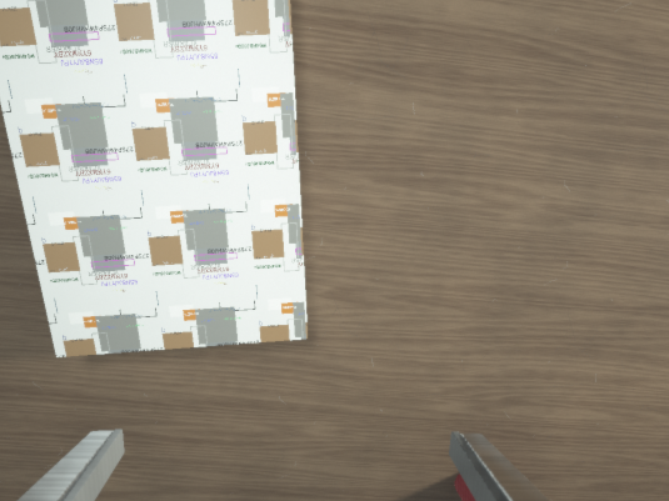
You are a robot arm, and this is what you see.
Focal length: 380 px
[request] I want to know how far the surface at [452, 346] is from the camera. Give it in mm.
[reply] 260 millimetres
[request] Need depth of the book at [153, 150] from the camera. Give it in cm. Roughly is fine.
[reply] 18 centimetres
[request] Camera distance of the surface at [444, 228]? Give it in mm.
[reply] 244 millimetres
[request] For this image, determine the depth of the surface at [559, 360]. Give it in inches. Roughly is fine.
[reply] 11 inches
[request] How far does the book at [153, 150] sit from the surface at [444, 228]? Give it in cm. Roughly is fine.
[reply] 17 centimetres
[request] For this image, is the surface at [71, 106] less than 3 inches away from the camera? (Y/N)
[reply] N
